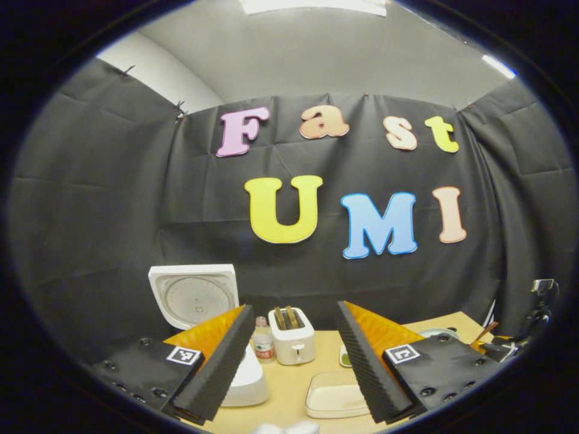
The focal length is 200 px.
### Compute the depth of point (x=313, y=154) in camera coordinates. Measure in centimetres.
92.3 cm

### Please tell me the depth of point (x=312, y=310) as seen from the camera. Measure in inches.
33.7 in

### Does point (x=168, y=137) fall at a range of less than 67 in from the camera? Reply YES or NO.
YES

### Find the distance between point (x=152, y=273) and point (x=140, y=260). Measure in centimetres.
52.0 cm

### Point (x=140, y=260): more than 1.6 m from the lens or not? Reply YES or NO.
NO

